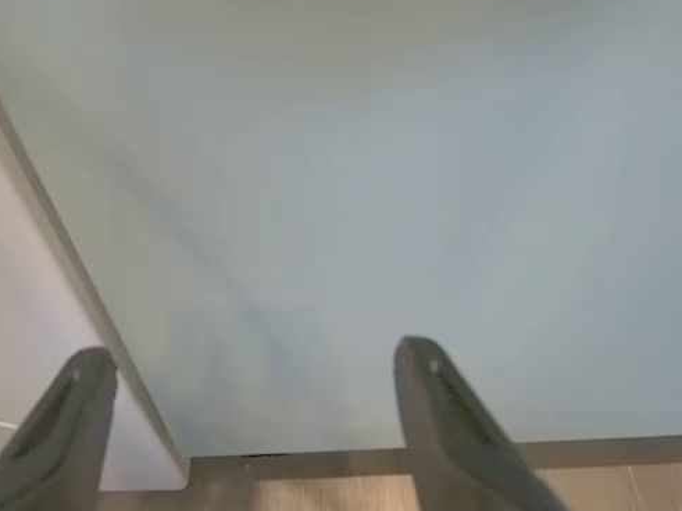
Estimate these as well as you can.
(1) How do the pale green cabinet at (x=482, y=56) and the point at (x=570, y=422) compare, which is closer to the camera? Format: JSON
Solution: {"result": "pale green cabinet at (x=482, y=56)"}
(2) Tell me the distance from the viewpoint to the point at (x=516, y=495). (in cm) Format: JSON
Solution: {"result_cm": 7.9}
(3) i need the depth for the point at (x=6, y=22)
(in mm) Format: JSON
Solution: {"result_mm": 188}
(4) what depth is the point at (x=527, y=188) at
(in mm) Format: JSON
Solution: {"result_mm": 253}
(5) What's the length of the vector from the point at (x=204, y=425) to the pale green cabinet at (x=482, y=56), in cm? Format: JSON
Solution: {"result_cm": 25.4}
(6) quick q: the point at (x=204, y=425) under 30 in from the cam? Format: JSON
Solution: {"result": true}
